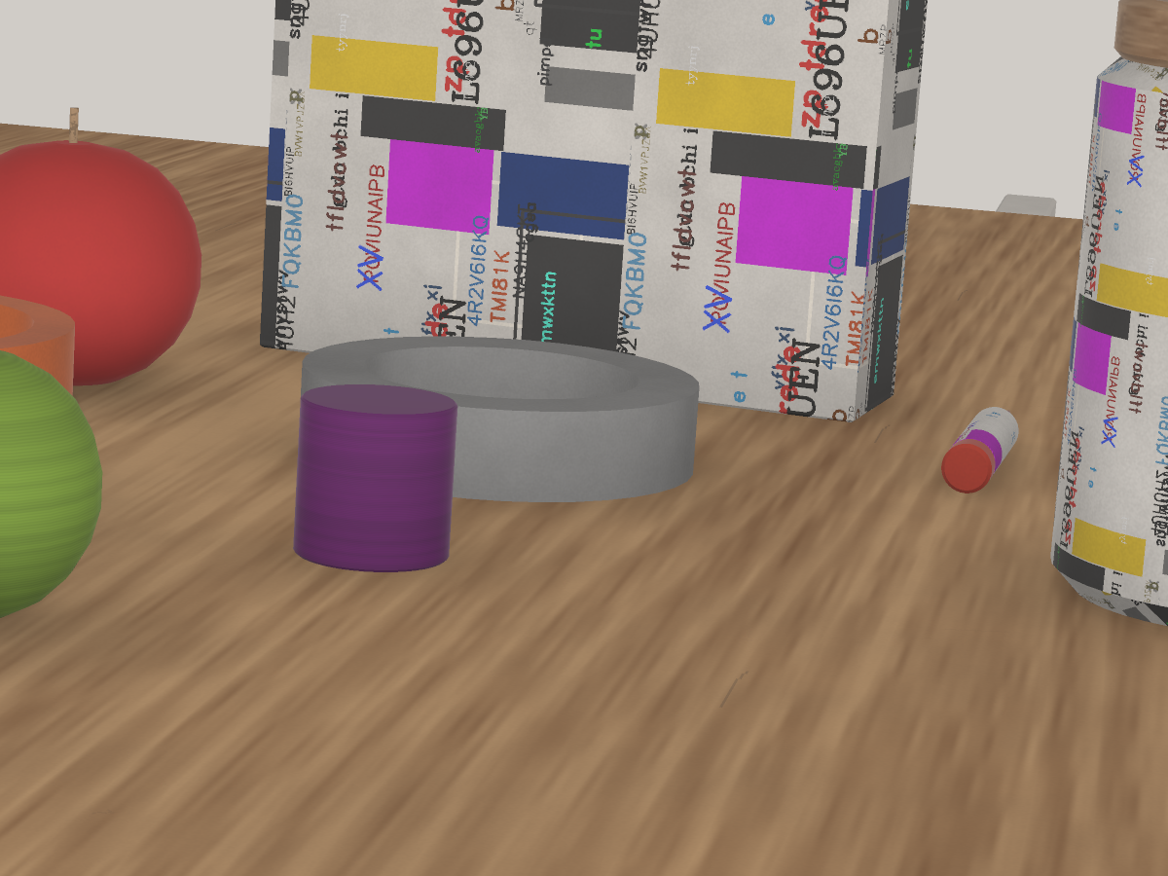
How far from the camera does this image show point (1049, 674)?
70.5 cm

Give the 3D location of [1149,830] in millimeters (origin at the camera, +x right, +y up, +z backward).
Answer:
(105, -73, -600)

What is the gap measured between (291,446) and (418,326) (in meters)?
0.136

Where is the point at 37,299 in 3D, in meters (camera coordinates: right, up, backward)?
(-0.154, 0.039, -0.912)

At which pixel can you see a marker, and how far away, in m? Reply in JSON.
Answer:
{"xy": [979, 450], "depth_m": 0.881}

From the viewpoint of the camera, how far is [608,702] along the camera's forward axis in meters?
0.660

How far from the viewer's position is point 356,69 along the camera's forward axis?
1007 millimetres

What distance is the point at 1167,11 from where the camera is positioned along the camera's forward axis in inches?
28.88

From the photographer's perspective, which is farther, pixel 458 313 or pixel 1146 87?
pixel 458 313

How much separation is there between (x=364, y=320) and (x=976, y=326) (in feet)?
0.853

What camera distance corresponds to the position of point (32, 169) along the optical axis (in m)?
0.921

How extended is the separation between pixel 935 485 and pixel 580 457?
11.2cm

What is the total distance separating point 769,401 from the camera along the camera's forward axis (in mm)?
981

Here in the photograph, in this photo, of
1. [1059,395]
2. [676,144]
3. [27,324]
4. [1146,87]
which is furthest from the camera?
[1059,395]

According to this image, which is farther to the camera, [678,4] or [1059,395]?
[1059,395]

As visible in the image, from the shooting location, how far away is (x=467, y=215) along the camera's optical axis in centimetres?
100.3

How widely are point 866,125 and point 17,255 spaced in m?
0.251

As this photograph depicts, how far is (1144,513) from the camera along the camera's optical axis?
747 millimetres
